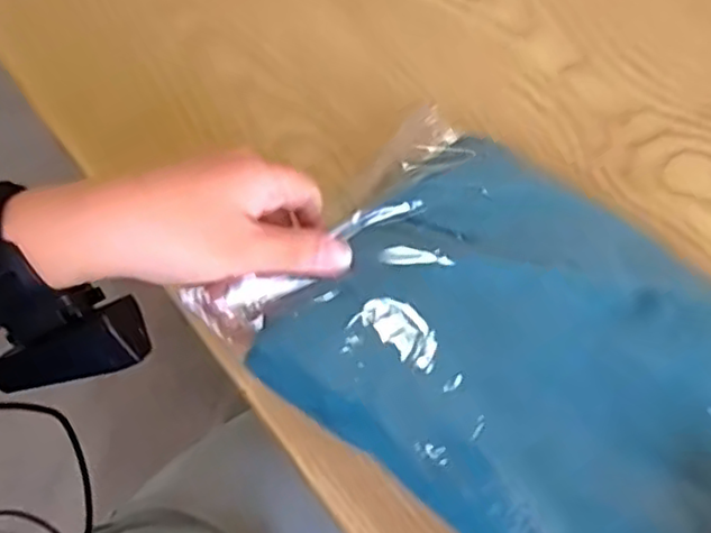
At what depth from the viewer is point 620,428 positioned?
0.328 metres

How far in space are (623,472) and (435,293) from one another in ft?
0.377

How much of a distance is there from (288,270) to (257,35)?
0.646ft

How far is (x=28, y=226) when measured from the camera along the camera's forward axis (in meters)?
0.307

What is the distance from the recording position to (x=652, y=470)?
32.0cm

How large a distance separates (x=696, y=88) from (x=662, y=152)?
5.5 cm

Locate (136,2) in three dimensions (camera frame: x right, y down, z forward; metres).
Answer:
(-0.139, -0.167, 0.487)

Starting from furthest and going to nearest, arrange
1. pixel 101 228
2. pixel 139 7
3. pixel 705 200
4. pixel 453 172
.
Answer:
1. pixel 139 7
2. pixel 705 200
3. pixel 453 172
4. pixel 101 228

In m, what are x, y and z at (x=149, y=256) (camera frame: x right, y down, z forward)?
(-0.088, -0.004, 0.321)

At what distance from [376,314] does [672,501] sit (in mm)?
152

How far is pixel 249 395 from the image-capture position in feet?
1.272

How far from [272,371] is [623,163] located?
0.823 ft

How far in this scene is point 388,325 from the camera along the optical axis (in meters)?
0.333

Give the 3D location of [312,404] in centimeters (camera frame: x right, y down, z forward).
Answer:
(-1.9, 6.2, 33.0)

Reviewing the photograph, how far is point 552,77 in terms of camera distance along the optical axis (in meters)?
0.469

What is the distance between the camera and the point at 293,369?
1.087ft

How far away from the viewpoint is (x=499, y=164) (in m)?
0.397

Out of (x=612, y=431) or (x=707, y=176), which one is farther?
(x=707, y=176)

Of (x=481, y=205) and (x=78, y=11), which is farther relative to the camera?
(x=78, y=11)

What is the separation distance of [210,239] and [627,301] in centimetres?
19.9

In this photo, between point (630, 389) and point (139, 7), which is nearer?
point (630, 389)

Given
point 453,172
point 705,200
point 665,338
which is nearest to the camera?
point 665,338

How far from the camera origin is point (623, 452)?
12.72 inches
